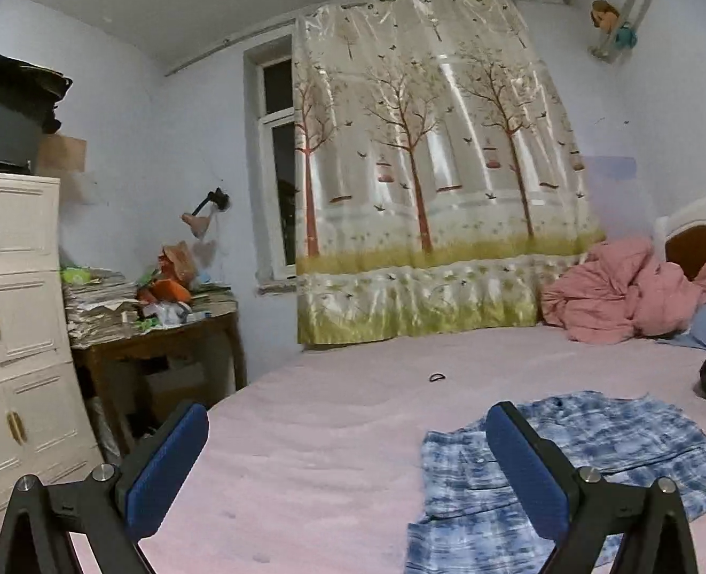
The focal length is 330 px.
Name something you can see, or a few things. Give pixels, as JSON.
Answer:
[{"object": "small dark hair tie", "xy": [436, 376]}]

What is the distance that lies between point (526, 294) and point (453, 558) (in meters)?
1.270

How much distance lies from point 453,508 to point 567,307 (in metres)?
1.134

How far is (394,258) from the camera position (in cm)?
149.7

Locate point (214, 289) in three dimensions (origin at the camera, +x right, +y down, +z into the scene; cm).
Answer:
(-72.0, 0.6, 161.7)

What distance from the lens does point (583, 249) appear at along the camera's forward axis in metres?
1.301

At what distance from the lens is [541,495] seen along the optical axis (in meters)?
0.065

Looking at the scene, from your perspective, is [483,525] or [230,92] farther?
[230,92]

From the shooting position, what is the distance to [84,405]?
827mm

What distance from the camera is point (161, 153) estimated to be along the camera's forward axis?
5.874 ft

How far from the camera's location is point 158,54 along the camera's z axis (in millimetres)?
1648

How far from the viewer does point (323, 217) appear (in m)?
1.480

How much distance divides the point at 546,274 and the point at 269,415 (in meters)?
1.314

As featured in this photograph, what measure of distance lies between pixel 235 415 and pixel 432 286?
1021 mm

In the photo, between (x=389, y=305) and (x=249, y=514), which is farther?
(x=389, y=305)

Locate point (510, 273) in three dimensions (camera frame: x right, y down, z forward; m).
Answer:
(0.695, -0.067, 1.340)

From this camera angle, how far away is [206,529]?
34.9 centimetres
